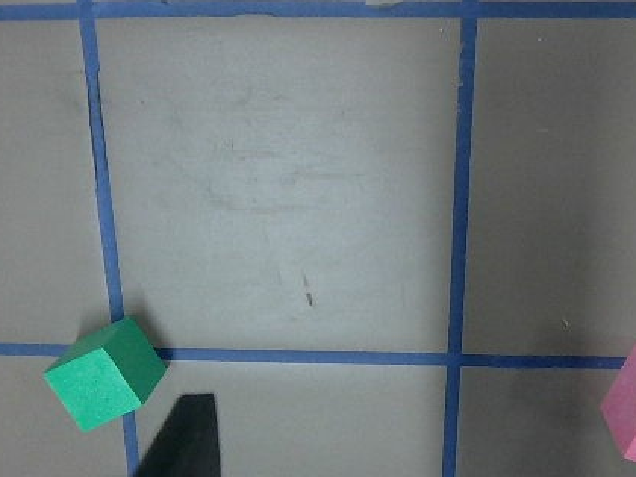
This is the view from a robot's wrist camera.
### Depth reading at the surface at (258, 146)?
46.7 cm

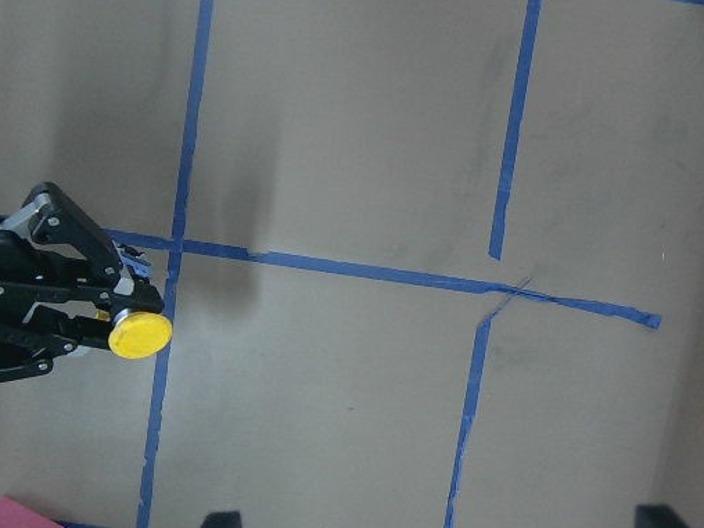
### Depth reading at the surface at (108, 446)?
51.2 cm

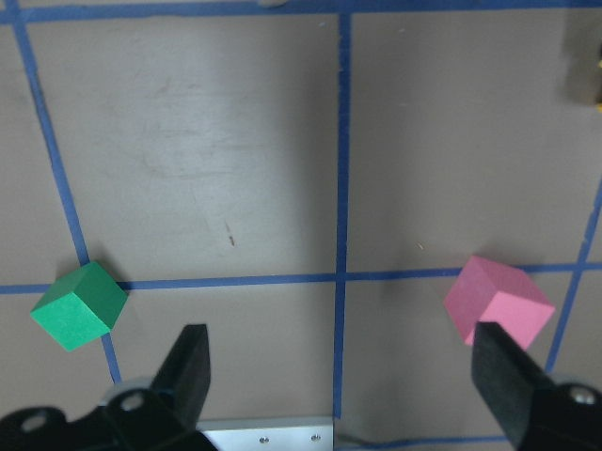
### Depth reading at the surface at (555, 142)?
37.9 cm

